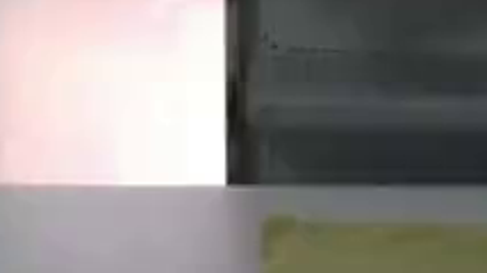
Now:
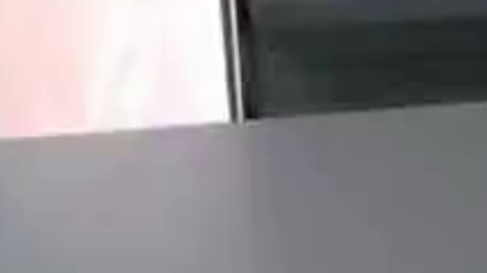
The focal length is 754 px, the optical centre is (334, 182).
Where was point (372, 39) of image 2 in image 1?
[363, 146]
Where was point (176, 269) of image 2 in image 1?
out of view
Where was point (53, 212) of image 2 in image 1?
[29, 236]
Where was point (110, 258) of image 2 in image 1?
[62, 267]
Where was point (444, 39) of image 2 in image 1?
[430, 151]
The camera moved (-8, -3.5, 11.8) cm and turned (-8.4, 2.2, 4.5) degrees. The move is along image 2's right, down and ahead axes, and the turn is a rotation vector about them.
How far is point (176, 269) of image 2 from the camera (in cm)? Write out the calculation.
In image 1: out of view, so can't triangulate
Depth ≈ 32.0 cm
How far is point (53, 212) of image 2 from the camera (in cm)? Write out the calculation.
In image 1: (29, 236)
Lens distortion: small
Without the rotation = (29, 236) rotated by (8.4, -2.2, -4.5) degrees = (-4, 151)
Disparity in y = 151 - 212 = -61 px
Pixels from centre = 151 - 182 = -31 px
Depth = (focal length · move down - pixels from centre · move ahead) / disparity = (754 · (-3.5) - (-31) · 11.8) / (-61) = (-2639 - (-365.8)) / (-61) = -2273.2 / (-61) = 37.3 cm
